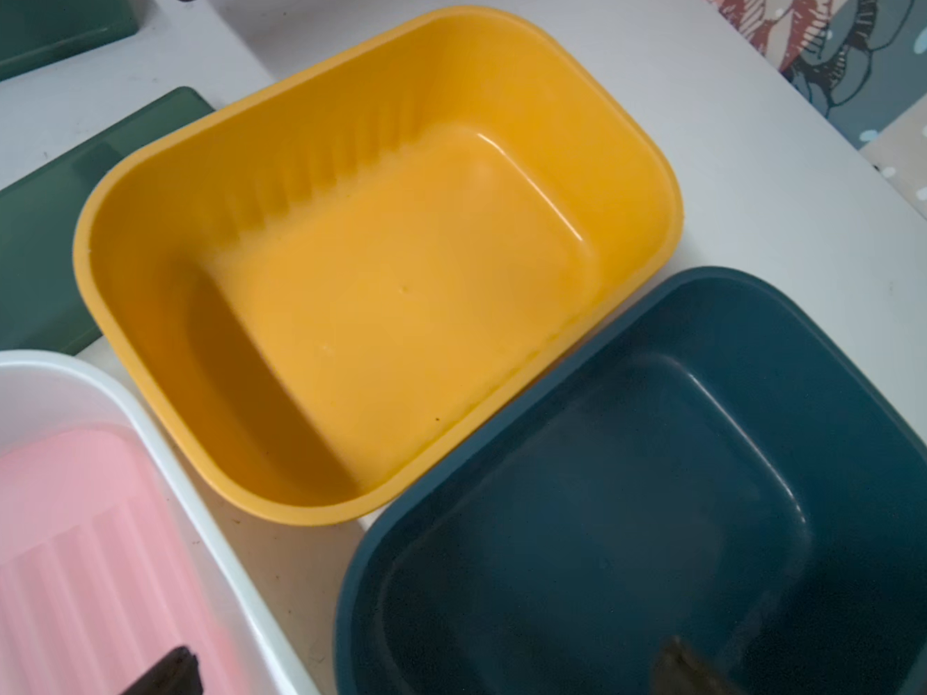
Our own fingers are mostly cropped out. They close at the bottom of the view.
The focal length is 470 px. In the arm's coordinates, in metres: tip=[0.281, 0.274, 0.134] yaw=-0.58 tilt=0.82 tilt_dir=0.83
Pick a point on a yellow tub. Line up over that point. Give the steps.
Yellow tub: at (349, 257)
Spot straight below the gripper: (382, 622)
Error right in the picture: about -0.025 m
Error up in the picture: about 0.170 m
Picture right, in the arm's axes = (cos(yaw), sin(yaw)) = (cos(-0.58), sin(-0.58)) = (0.836, -0.548)
Picture up, in the arm's axes = (-sin(yaw), cos(yaw)) = (0.548, 0.836)
Move = error right * picture right + error up * picture up = -0.025 * (0.836, -0.548) + 0.170 * (0.548, 0.836) = (0.072, 0.156) m
Goal = tip + move = (0.281, 0.274) + (0.072, 0.156) = (0.353, 0.430) m
Length of the move = sqrt(0.072^2 + 0.156^2) = 0.172 m
Lined up before moving (within 0.02 m)? 0.172 >= 0.02, so no
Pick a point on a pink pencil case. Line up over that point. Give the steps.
Pink pencil case: at (56, 553)
Spot straight below the gripper: (382, 622)
Error right in the picture: about -0.127 m
Error up in the picture: about 0.023 m
Picture right, in the arm's axes = (cos(yaw), sin(yaw)) = (cos(-0.58), sin(-0.58)) = (0.836, -0.548)
Picture up, in the arm's axes = (-sin(yaw), cos(yaw)) = (0.548, 0.836)
Move = error right * picture right + error up * picture up = -0.127 * (0.836, -0.548) + 0.023 * (0.548, 0.836) = (-0.094, 0.089) m
Goal = tip + move = (0.281, 0.274) + (-0.094, 0.089) = (0.187, 0.363) m
Length of the move = sqrt((-0.094)^2 + 0.089^2) = 0.129 m
Lined up before moving (within 0.02 m)? 0.129 >= 0.02, so no
